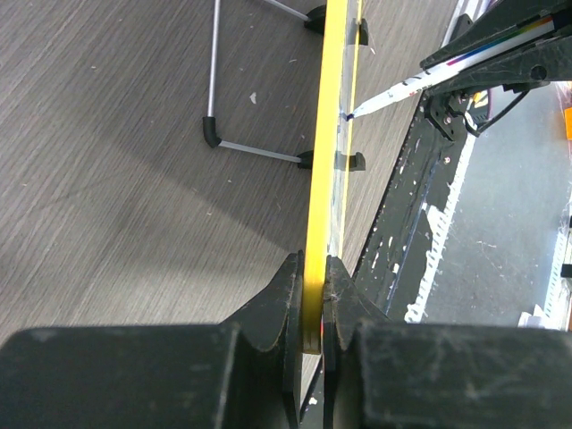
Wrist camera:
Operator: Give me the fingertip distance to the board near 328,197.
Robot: Distance from the claw tips to the board near 328,197 is estimated at 4.2 centimeters.
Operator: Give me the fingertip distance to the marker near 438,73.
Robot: Distance from the claw tips to the marker near 438,73 is estimated at 14.8 centimeters.
